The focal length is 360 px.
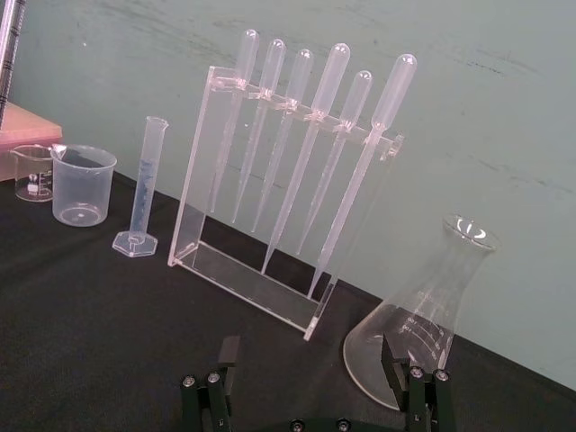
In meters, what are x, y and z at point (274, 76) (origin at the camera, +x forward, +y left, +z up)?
(0.270, 0.013, 0.111)

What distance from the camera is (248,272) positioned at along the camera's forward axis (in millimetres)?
369

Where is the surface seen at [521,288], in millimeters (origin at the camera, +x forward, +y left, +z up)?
(594, -389, -113)

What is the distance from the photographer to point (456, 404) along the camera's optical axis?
1.012 ft

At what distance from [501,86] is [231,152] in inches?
18.52

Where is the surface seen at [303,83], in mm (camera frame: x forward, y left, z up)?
(268, -9, 105)

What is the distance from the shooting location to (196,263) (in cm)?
35.7

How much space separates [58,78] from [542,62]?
0.931 metres

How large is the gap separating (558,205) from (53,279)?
2.163 ft

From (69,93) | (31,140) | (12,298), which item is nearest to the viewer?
(12,298)

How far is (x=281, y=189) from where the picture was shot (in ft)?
2.105

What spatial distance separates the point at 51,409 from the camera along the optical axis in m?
0.205

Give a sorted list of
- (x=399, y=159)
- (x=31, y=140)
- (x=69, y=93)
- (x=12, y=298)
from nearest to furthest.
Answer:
(x=12, y=298)
(x=31, y=140)
(x=399, y=159)
(x=69, y=93)

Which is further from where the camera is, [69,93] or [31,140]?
[69,93]

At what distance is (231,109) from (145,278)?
0.169 m

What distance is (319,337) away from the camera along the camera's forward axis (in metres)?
0.326

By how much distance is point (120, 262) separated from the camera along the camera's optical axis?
0.329 m

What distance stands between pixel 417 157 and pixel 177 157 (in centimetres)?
48.0

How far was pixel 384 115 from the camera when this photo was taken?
254mm

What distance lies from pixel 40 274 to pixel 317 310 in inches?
9.16

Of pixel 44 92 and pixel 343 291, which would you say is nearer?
pixel 343 291

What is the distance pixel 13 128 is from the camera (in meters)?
0.375

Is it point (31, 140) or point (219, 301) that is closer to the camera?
point (219, 301)
